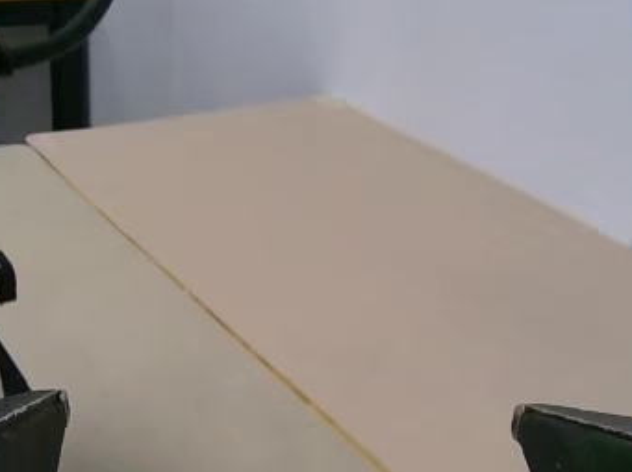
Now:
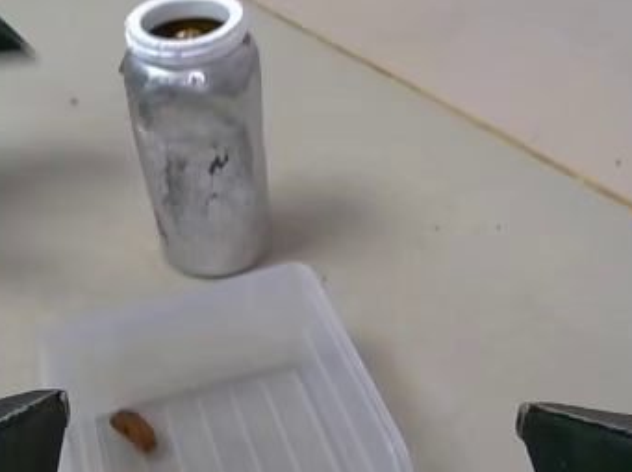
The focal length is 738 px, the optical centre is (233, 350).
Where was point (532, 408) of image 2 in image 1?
on the gripper
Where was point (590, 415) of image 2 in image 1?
on the gripper
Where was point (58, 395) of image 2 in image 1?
on the gripper
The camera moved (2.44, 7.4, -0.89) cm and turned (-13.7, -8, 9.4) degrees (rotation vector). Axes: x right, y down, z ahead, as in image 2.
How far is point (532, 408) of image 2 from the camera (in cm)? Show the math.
Same point in image 1: it moves with the camera, so can't triangulate
Depth by eye ~ 9.9 cm
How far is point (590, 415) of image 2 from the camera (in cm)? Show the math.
Same point in image 1: it moves with the camera, so can't triangulate
Depth by eye ~ 9.0 cm
